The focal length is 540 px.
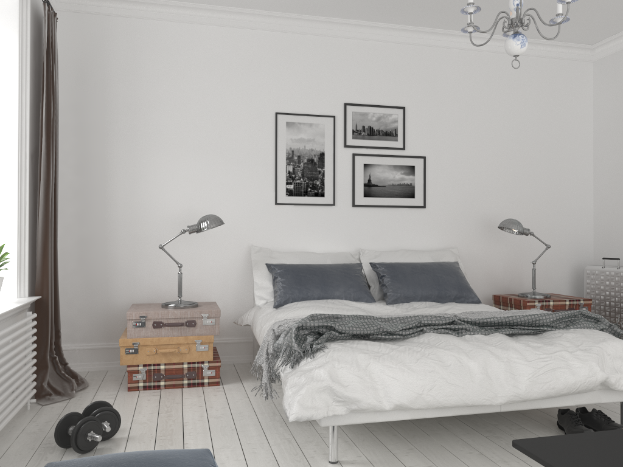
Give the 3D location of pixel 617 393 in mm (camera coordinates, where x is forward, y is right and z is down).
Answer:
(2853, 1617, 848)

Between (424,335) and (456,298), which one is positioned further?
(456,298)

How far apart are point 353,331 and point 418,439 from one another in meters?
0.67

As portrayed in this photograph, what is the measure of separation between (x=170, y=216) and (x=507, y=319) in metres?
2.77

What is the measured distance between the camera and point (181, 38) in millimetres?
4553

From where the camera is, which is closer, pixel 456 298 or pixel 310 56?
pixel 456 298

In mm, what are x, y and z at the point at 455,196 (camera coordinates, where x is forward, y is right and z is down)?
(5152, 1374, -352)

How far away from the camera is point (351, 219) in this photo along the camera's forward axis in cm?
490

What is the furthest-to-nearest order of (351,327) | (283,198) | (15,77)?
(283,198)
(15,77)
(351,327)

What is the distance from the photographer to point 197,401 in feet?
11.6

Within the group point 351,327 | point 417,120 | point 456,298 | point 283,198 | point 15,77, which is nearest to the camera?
point 351,327

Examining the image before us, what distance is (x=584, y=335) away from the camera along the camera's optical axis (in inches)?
118

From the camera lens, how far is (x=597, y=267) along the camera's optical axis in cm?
506

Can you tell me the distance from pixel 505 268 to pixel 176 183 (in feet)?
10.5

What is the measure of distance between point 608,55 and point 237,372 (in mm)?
4660

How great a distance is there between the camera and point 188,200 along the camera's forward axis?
4555 millimetres

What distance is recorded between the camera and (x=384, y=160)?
16.3 feet

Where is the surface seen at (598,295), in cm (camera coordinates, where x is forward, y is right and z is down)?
(504, 268, 58)

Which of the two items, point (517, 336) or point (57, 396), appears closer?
point (517, 336)

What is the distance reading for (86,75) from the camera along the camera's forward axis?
437cm

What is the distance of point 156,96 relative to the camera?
4.50m

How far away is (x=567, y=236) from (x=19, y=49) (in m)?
5.04

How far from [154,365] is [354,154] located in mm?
2486
